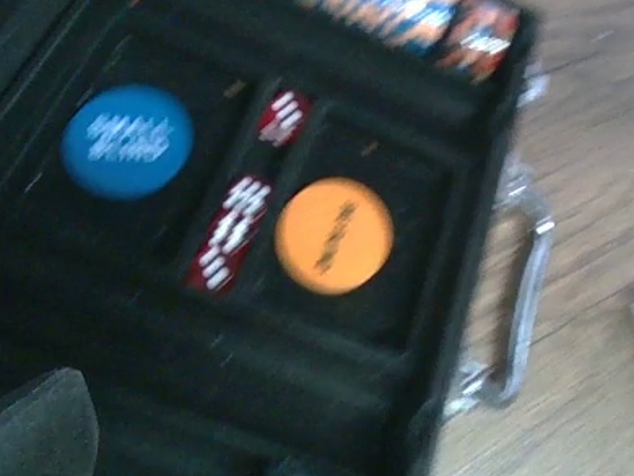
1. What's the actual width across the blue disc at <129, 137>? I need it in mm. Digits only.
55
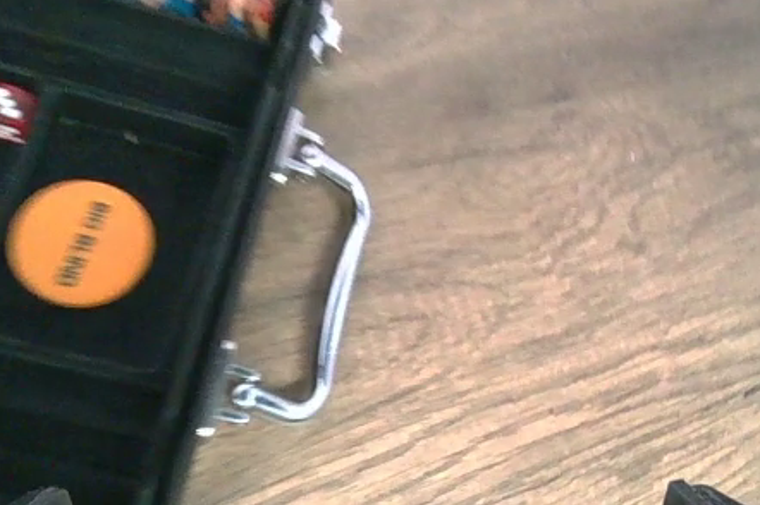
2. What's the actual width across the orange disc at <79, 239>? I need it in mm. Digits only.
51
